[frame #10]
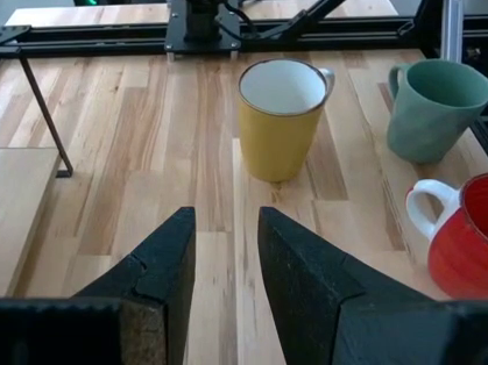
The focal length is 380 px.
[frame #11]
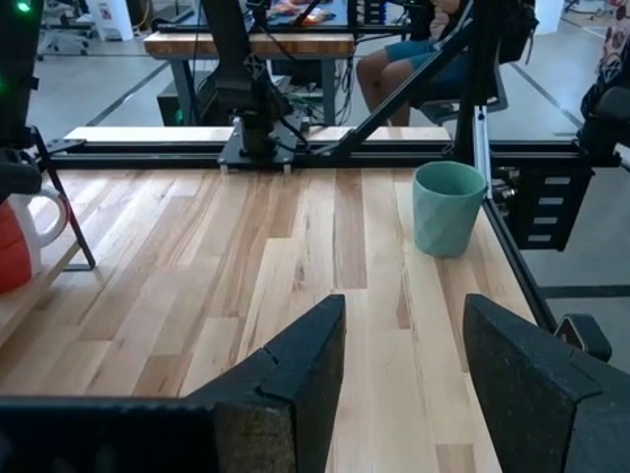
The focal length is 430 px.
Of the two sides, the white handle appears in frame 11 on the left.
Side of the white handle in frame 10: right.
